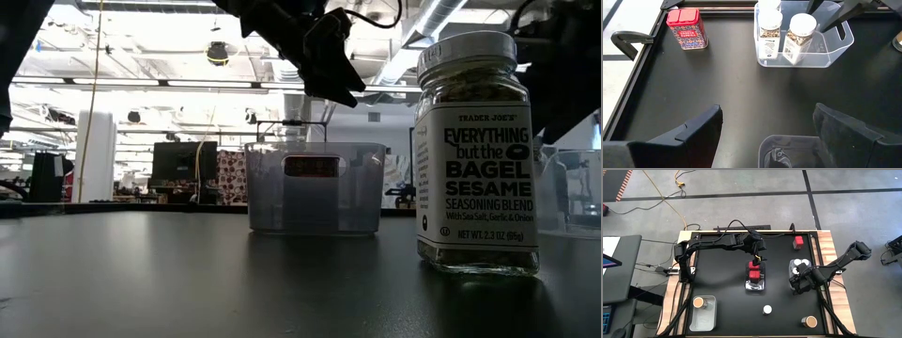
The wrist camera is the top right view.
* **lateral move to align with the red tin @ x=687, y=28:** 15.7 centimeters left.
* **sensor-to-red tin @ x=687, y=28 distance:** 33.1 centimeters.
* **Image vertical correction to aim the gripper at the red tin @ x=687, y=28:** Up.
